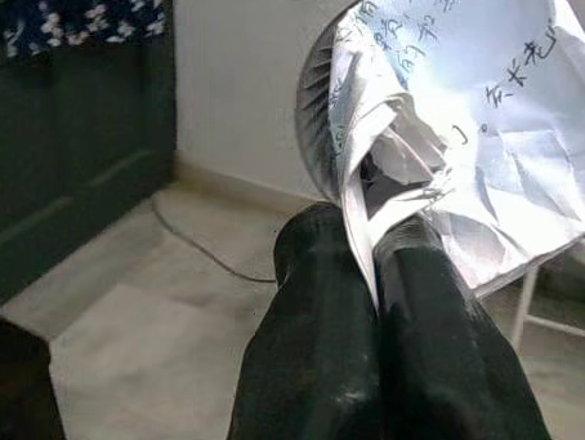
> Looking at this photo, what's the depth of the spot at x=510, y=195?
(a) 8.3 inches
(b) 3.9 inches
(b) 3.9 inches
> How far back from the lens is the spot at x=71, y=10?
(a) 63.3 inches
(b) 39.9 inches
(b) 39.9 inches
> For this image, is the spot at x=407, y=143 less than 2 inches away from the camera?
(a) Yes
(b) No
(b) No
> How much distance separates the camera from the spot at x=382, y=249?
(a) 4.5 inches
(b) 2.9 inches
(b) 2.9 inches
